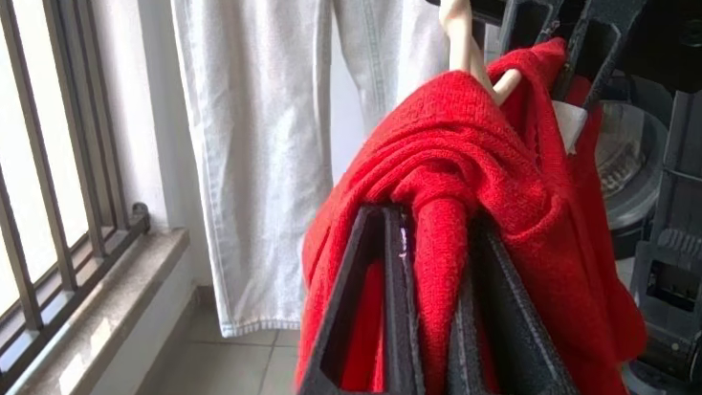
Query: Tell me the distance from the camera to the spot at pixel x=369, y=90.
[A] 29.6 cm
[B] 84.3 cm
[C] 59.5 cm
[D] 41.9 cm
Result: [B]
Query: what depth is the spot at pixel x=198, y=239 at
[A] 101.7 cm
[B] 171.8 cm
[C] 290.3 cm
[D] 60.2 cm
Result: [B]
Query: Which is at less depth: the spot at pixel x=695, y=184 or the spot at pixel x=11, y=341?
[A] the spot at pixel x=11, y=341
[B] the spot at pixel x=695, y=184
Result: [B]
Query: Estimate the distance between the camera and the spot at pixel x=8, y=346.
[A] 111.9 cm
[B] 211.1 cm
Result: [A]
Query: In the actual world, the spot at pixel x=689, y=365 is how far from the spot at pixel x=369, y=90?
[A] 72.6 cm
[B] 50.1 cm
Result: [B]
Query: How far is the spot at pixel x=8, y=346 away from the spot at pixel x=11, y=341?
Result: 1.5 cm
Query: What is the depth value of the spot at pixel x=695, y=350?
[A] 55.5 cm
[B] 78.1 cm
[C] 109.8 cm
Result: [A]
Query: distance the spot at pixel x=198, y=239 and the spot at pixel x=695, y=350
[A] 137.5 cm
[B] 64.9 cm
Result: [A]
